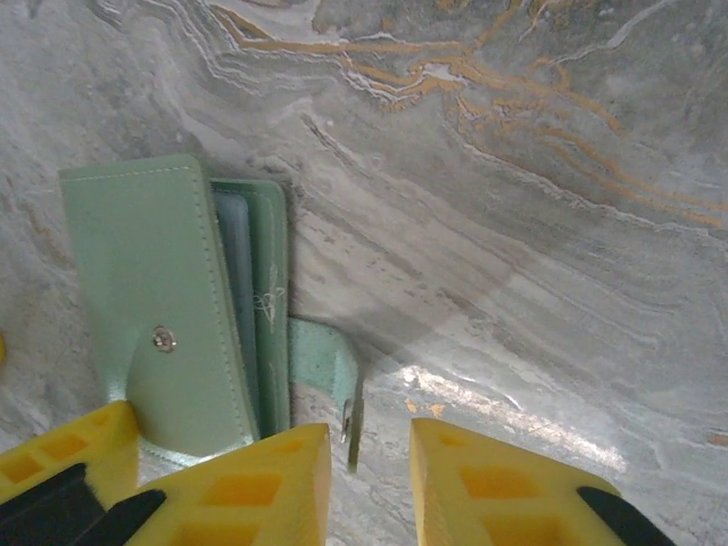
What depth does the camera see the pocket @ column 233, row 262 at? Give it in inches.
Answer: It's about 5.2 inches away.
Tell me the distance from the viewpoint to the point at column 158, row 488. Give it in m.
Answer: 0.066 metres.
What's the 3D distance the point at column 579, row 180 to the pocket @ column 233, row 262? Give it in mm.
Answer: Estimated: 96 millimetres.
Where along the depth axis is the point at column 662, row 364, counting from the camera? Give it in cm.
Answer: Depth: 10.5 centimetres.
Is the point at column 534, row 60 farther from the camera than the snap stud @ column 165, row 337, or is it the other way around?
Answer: The snap stud @ column 165, row 337 is the farther one.
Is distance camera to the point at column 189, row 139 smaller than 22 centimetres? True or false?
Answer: True
